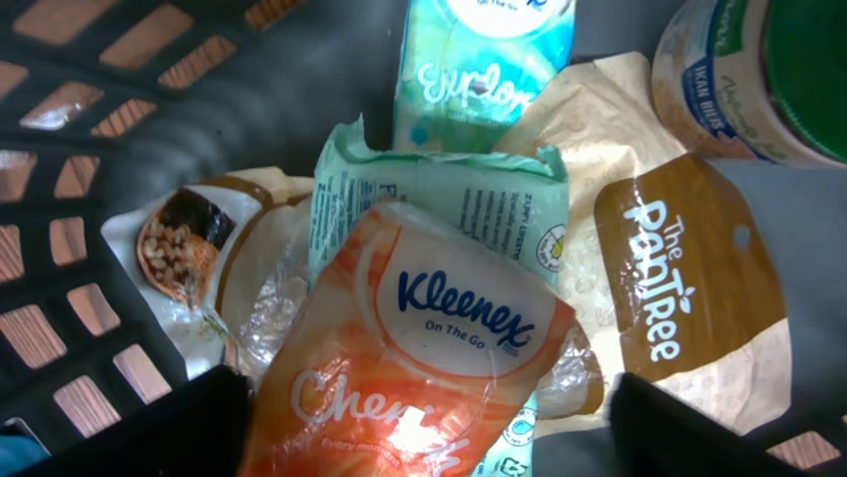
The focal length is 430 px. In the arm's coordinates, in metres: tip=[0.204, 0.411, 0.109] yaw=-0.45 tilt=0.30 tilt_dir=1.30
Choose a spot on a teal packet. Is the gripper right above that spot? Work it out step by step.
Teal packet: at (495, 192)
Where the gripper would land: (421, 392)
Offset right in the picture ≈ 0.017 m
Offset up in the picture ≈ 0.043 m
Picture right, in the arm's axes = (cos(yaw), sin(yaw)) = (cos(-0.45), sin(-0.45)) = (0.900, -0.435)
Picture up, in the arm's axes = (-sin(yaw), cos(yaw)) = (0.435, 0.900)
Move = offset right · picture right + offset up · picture up = 0.017 · (0.900, -0.435) + 0.043 · (0.435, 0.900) = (0.034, 0.031) m
New position = tip + move = (0.204, 0.411) + (0.034, 0.031) = (0.238, 0.442) m
Length of the move = √(0.034² + 0.031²) = 0.046 m
Lined up (within 0.02 m)? 0.046 ≥ 0.02, so no
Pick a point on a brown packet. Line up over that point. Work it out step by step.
Brown packet: at (668, 284)
Where the gripper would land: (421, 392)
Offset right in the picture ≈ 0.075 m
Offset up in the picture ≈ 0.014 m
Picture right, in the arm's axes = (cos(yaw), sin(yaw)) = (cos(-0.45), sin(-0.45)) = (0.900, -0.435)
Picture up, in the arm's axes = (-sin(yaw), cos(yaw)) = (0.435, 0.900)
Move = offset right · picture right + offset up · picture up = 0.075 · (0.900, -0.435) + 0.014 · (0.435, 0.900) = (0.074, -0.020) m
New position = tip + move = (0.204, 0.411) + (0.074, -0.020) = (0.278, 0.391) m
Length of the move = √(0.074² + (-0.020)²) = 0.077 m
Lined up already (within 0.02 m)? 0.077 ≥ 0.02, so no
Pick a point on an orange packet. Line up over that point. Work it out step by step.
Orange packet: at (421, 346)
Where the gripper would land: (421, 392)
Offset right in the picture ≈ 0.001 m
Offset up in the picture ≈ 0.016 m
Picture right, in the arm's axes = (cos(yaw), sin(yaw)) = (cos(-0.45), sin(-0.45)) = (0.900, -0.435)
Picture up, in the arm's axes = (-sin(yaw), cos(yaw)) = (0.435, 0.900)
Move = offset right · picture right + offset up · picture up = 0.001 · (0.900, -0.435) + 0.016 · (0.435, 0.900) = (0.008, 0.014) m
New position = tip + move = (0.204, 0.411) + (0.008, 0.014) = (0.212, 0.425) m
Length of the move = √(0.008² + 0.014²) = 0.016 m
Lined up already (within 0.02 m)? 0.016 < 0.02, so yes
